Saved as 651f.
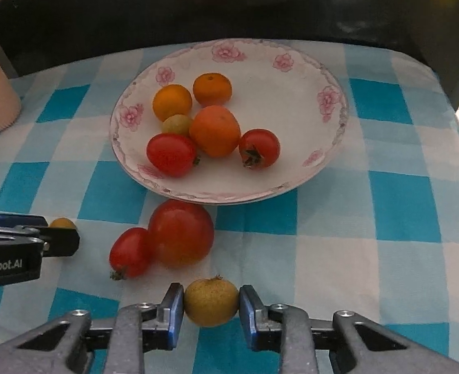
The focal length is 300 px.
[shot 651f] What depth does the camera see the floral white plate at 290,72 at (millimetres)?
Approx. 261 millimeters
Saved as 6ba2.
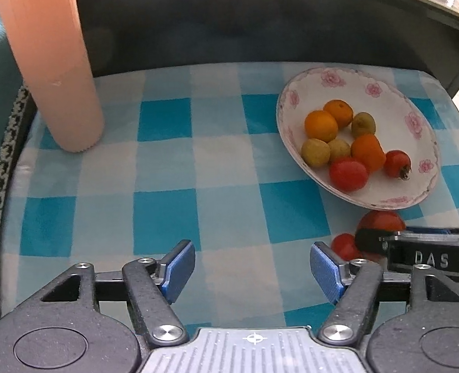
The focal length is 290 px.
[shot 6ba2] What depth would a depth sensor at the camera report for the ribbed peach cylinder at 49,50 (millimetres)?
Approx. 162 millimeters
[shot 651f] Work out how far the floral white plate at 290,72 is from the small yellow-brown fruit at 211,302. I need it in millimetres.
Approx. 215 millimeters
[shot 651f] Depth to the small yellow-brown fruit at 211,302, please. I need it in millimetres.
Approx. 127 millimeters
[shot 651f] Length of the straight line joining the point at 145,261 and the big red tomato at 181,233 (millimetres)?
Approx. 35 millimeters
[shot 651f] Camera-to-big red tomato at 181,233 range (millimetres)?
Approx. 172 millimeters
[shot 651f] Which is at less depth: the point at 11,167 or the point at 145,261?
The point at 145,261
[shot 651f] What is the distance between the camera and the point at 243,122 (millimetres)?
Approx. 246 millimeters
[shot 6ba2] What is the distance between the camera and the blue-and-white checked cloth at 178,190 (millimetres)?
Approx. 253 millimeters
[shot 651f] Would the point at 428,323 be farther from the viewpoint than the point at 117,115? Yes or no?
No
